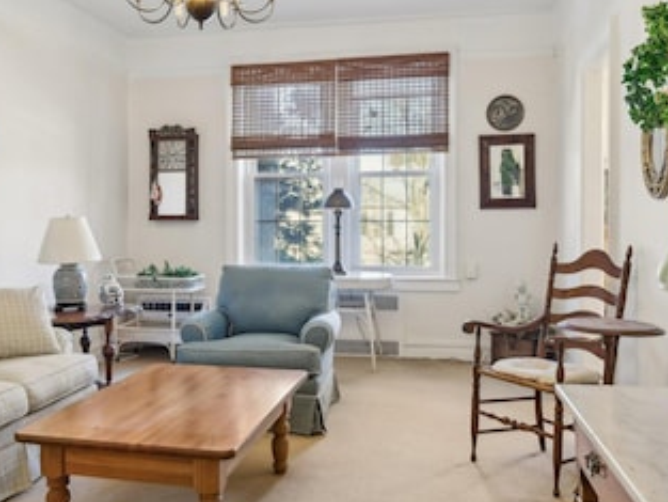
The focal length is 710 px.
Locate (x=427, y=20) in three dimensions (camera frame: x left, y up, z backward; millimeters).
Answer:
(-760, 1895, -5762)

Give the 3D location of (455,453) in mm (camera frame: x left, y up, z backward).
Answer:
(-587, -989, -3640)

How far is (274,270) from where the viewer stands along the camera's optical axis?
15.2 feet

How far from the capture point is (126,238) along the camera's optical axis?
624cm

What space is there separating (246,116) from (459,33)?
190 cm

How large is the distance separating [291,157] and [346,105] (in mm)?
646

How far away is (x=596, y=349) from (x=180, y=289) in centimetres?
328

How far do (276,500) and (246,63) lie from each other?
403cm

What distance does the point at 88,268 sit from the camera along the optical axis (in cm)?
556

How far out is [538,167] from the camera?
5.72m

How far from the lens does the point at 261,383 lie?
131 inches

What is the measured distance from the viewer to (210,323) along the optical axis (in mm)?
4281

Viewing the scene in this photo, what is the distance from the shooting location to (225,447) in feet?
7.92

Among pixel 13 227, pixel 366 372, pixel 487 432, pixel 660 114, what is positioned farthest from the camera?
pixel 366 372

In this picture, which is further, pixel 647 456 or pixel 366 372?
pixel 366 372

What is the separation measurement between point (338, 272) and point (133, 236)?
189 cm

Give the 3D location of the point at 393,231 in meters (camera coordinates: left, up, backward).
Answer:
(-0.49, 0.17, -6.07)

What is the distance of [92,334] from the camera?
5.56 metres

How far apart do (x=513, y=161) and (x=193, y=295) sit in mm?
2784

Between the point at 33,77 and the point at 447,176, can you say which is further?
the point at 447,176

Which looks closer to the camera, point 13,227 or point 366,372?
point 13,227

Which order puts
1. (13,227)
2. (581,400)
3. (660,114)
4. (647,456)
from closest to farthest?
(647,456) < (581,400) < (660,114) < (13,227)

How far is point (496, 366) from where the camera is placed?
3511mm
